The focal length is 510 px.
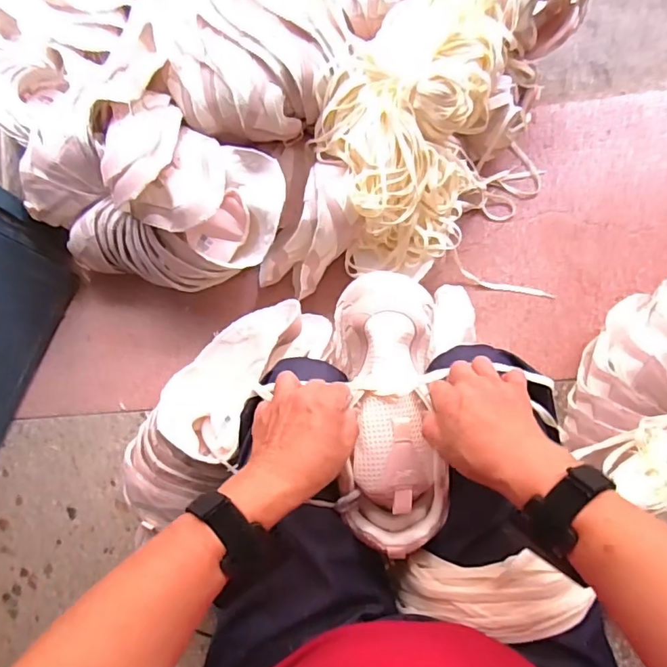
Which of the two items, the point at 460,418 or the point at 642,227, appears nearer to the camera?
the point at 460,418

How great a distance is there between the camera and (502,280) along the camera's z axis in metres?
0.899

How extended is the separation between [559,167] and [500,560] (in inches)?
29.89

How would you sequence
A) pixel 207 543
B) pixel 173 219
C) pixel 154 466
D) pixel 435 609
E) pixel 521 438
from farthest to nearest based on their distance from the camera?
pixel 173 219 → pixel 154 466 → pixel 435 609 → pixel 521 438 → pixel 207 543

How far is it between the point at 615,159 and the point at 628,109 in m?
0.096

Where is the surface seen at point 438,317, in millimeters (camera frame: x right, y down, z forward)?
(135, -19, 658)

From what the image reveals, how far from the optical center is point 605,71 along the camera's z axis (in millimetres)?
989

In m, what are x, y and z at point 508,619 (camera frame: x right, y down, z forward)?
(0.138, 0.225, 0.378)

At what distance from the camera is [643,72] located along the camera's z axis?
3.224ft

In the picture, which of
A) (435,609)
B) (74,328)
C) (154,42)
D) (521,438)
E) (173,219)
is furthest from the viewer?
(74,328)

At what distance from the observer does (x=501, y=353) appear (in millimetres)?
511

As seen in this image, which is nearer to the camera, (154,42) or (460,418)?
(460,418)

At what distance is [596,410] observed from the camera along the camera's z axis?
728 mm

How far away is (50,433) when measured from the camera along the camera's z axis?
0.943 metres

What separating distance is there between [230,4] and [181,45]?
0.099m

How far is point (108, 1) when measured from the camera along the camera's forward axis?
3.264ft

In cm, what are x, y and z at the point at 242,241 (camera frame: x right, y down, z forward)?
(-14.3, -14.2, 82.8)

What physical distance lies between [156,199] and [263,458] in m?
0.563

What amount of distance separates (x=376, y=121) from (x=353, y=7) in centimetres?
20.1

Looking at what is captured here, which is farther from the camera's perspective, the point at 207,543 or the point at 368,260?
the point at 368,260

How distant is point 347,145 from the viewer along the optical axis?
78.7cm

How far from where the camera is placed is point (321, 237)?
805mm

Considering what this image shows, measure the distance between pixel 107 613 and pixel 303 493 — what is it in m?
0.135
